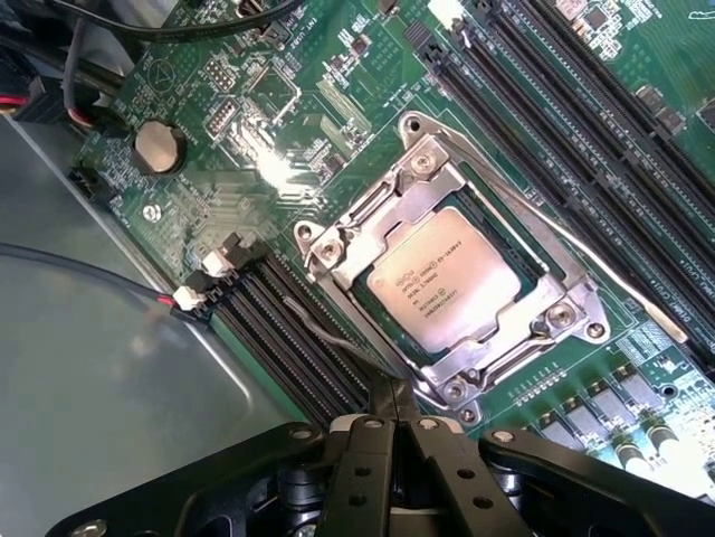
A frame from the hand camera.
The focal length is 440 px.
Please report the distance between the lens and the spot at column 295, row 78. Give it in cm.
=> 15.9 cm.
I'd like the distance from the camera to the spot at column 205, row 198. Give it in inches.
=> 7.0 in.
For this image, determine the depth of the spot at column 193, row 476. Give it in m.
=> 0.085 m.
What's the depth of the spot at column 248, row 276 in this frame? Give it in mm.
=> 176 mm.
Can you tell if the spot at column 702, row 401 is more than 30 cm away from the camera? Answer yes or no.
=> No.
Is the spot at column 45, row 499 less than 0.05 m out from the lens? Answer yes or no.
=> No.
